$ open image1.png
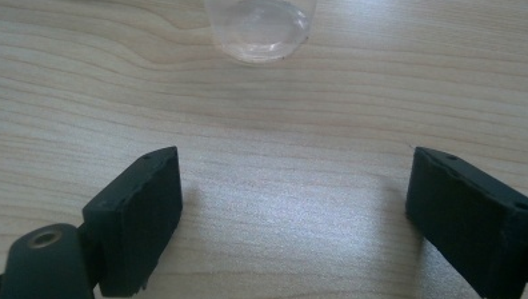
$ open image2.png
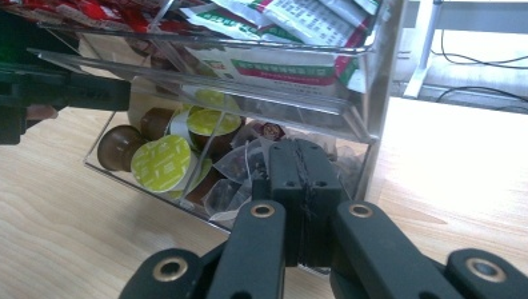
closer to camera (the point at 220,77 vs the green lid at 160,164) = point at 220,77
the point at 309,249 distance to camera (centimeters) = 8.4
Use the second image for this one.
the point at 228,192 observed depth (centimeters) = 26.0
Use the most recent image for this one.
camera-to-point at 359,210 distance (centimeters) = 7.5
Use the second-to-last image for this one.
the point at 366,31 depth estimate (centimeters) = 14.5
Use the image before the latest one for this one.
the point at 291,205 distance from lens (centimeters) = 10.5
